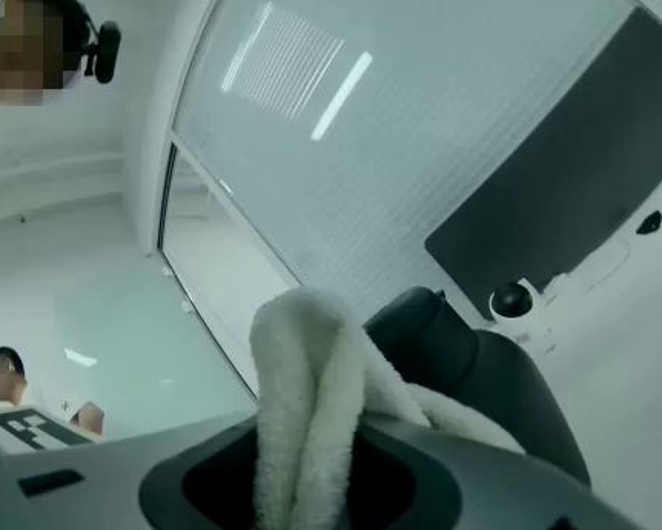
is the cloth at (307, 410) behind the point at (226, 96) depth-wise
No.
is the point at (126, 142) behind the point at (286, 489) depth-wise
Yes.
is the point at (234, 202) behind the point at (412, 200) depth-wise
Yes.
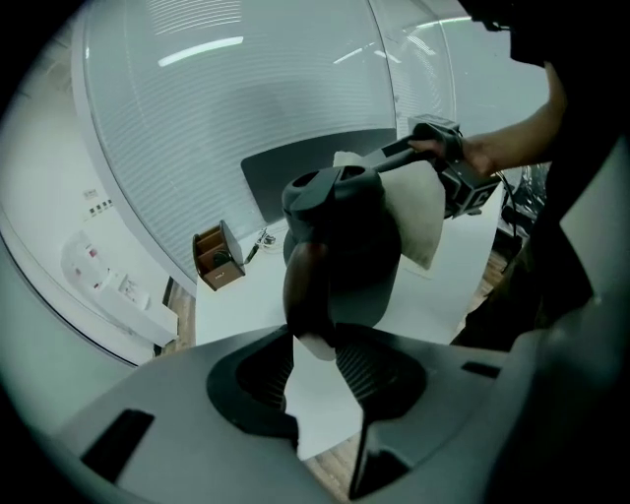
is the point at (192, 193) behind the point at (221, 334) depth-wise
Yes.
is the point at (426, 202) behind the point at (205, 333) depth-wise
No.
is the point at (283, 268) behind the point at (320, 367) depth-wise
Yes.
